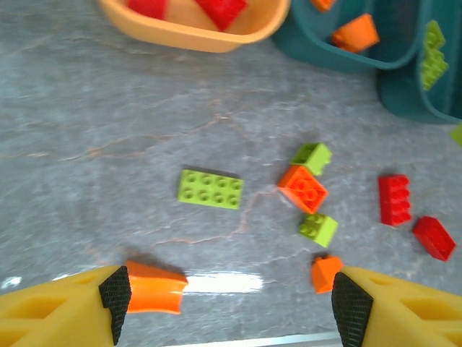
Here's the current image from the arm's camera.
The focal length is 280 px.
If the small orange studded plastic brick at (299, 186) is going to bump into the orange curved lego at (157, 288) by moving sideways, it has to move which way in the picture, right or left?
Left
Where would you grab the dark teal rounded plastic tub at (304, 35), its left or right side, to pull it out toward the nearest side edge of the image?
Right
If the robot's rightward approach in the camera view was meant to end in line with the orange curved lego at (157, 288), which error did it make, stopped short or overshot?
Overshot
